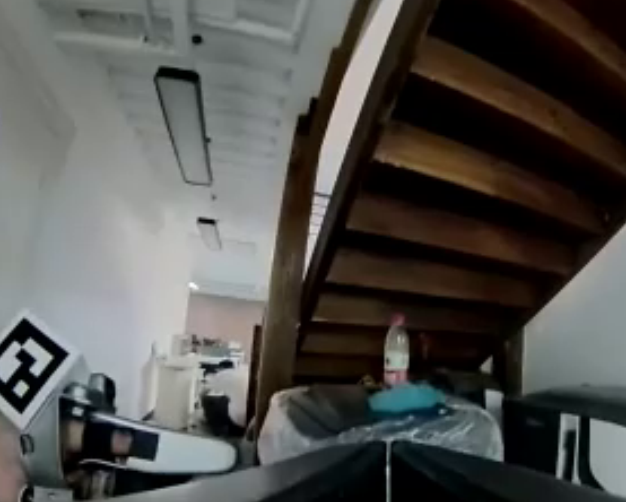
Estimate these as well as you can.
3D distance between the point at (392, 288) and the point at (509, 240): 1.8 ft
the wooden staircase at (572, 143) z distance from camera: 3.0 ft
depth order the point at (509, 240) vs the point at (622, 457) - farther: the point at (509, 240)
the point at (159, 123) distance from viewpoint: 7.9 ft
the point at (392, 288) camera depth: 4.6 ft
